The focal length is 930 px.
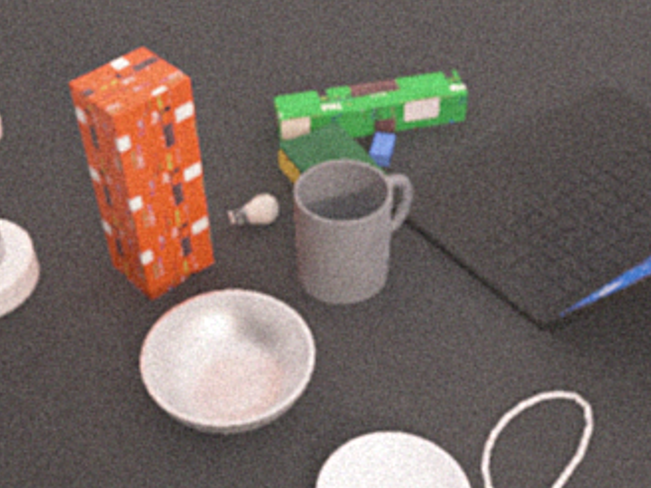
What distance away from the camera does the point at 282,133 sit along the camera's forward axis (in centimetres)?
100.2

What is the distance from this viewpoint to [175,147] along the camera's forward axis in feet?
2.53

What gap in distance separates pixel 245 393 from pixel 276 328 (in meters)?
0.06

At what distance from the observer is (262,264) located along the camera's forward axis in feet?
2.91

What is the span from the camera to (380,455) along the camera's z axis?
0.72 metres

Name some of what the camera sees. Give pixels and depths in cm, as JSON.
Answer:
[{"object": "box", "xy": [145, 169], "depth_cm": 76.0}, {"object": "bulb", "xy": [255, 211], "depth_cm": 90.9}, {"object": "laptop", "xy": [602, 207], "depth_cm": 92.2}]

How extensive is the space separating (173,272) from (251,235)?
0.324 ft

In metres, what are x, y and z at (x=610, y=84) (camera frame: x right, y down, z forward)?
(0.318, -0.179, 1.090)

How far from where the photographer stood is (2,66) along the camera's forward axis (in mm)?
1144

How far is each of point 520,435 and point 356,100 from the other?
1.395 feet

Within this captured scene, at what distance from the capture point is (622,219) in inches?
35.85

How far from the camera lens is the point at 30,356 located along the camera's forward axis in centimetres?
80.5

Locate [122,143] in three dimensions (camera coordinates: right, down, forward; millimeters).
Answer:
(-161, -80, 727)

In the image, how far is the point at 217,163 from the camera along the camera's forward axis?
1.00 m
